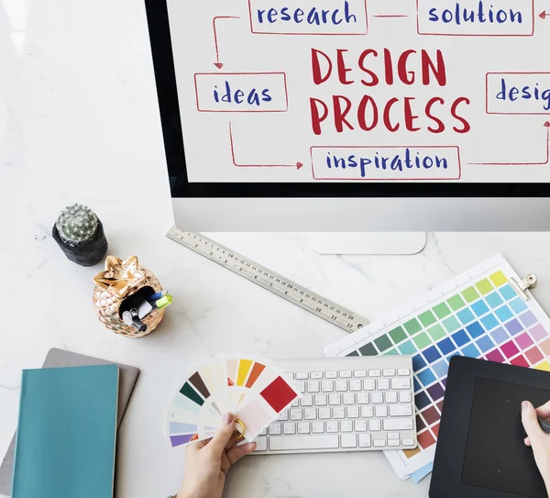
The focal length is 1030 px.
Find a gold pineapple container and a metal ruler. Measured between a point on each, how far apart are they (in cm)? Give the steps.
Gold pineapple container: pixel (124, 293), depth ~ 135.5 cm
Metal ruler: pixel (269, 280), depth ~ 147.1 cm
Offset in the image plane ~ 19.2 cm
Depth offset = 147.1 - 135.5 = 11.6 cm
Straight-line distance = sqrt(offset in the image plane**2 + depth offset**2) = sqrt(19.2**2 + 11.6**2) = 22.4 cm
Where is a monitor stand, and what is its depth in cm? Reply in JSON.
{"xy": [366, 242], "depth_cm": 148.4}
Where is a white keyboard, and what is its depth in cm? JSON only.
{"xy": [345, 406], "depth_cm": 137.6}
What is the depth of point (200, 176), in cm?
126.0
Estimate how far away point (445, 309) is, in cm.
143.7
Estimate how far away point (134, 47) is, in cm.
165.2
